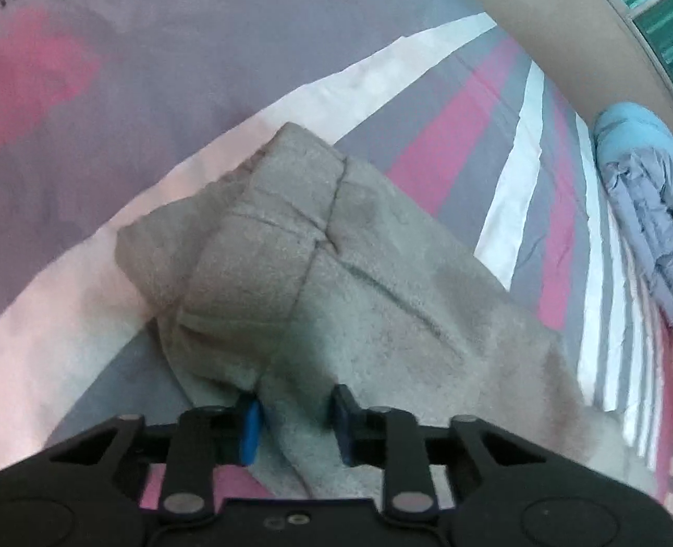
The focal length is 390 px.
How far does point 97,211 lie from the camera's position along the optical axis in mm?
165

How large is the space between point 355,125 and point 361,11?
0.767ft

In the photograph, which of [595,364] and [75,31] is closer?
[75,31]

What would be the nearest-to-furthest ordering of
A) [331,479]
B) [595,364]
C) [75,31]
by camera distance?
[331,479] < [75,31] < [595,364]

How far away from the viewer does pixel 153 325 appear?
0.529 ft

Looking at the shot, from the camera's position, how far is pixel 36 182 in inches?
5.92

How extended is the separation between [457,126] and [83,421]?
42.6 centimetres

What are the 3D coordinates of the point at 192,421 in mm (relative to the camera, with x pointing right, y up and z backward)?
(-36, -37, -88)

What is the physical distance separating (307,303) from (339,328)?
1.8 cm

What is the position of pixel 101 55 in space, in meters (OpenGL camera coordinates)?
(-0.151, 0.151, -0.195)

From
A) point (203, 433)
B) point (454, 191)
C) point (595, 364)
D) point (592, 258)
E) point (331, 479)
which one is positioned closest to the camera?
point (203, 433)

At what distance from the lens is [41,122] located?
16.0cm

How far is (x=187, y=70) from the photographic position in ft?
0.75

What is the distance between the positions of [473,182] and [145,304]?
0.32m

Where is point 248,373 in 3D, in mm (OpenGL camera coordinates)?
(-34, -39, -145)

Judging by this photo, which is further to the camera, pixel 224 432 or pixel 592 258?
pixel 592 258

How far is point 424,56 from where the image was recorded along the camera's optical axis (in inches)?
17.23

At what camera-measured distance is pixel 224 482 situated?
0.14 meters

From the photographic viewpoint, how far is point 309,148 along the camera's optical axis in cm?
21.5

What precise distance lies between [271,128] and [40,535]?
25.1cm

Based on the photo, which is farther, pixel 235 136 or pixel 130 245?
pixel 235 136

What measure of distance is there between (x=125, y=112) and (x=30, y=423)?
0.18 m

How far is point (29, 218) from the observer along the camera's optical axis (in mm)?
143
